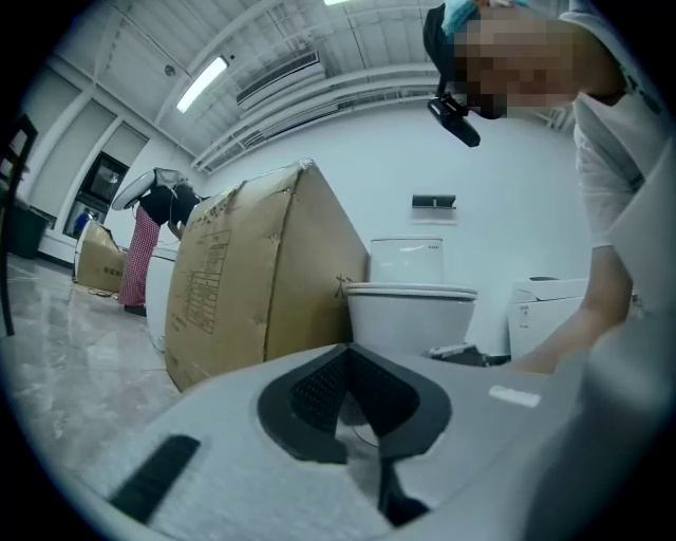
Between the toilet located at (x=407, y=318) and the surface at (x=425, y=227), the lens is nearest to the toilet located at (x=407, y=318).
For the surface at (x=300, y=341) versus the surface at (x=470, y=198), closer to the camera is the surface at (x=300, y=341).
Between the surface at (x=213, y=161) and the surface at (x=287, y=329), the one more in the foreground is the surface at (x=287, y=329).
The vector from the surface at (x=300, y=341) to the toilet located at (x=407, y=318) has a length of 22 cm.
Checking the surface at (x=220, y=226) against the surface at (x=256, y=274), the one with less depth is the surface at (x=256, y=274).
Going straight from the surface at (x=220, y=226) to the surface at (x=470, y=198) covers 143 cm.
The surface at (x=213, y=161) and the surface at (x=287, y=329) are 406 cm apart.
